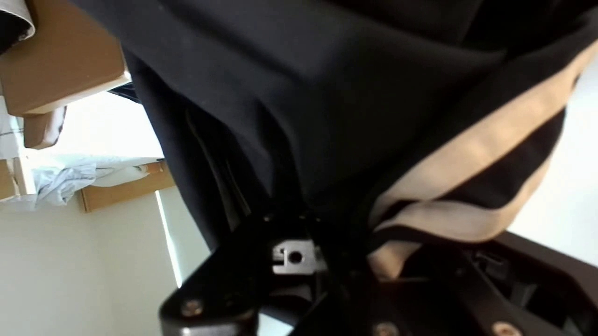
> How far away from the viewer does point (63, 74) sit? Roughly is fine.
about 1.7 m
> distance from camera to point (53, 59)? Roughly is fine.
about 1.7 m
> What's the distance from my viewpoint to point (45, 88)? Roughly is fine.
about 1.8 m
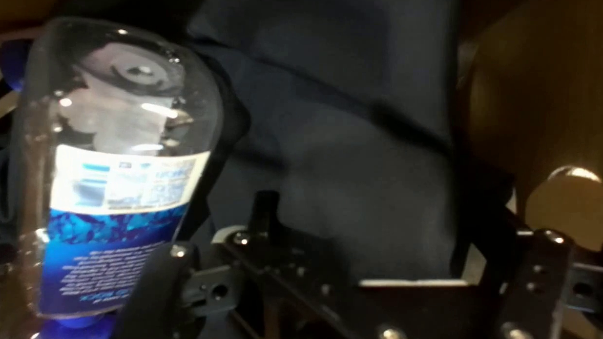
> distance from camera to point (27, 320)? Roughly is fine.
about 0.2 m
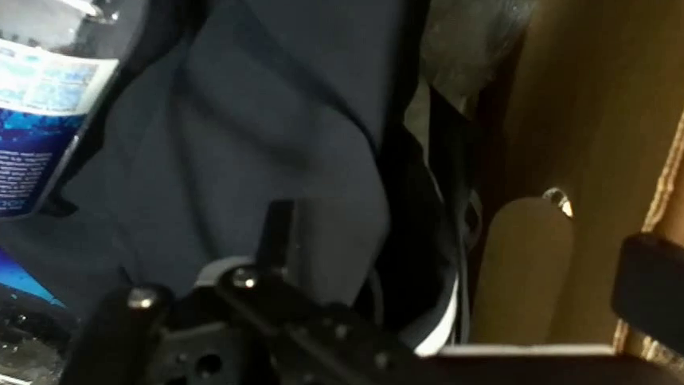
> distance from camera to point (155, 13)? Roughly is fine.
about 0.2 m
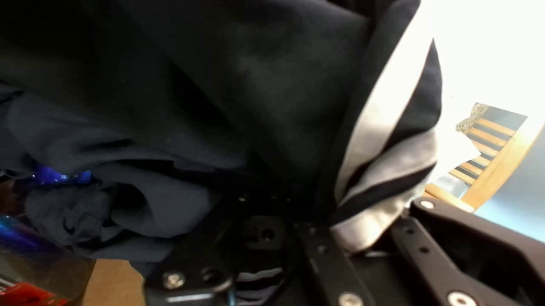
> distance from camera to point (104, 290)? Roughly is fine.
about 0.4 m
